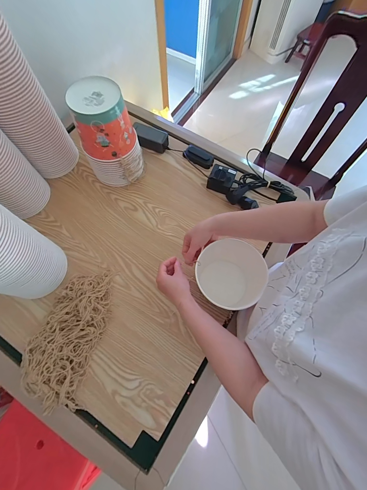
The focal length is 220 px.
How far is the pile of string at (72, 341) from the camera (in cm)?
55.1
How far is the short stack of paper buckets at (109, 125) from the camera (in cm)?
64.2
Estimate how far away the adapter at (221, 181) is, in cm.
72.6
